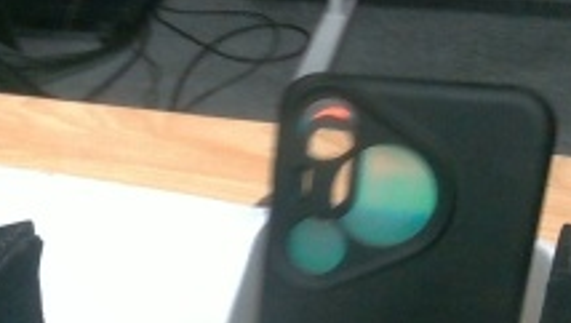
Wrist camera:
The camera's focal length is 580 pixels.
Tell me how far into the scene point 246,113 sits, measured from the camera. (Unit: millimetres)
~1432mm

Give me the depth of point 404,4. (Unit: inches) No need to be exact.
~69in

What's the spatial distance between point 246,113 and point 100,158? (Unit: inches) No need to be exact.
~41in

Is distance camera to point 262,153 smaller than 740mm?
yes

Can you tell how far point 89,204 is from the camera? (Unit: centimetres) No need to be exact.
~33cm

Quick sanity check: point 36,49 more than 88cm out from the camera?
yes

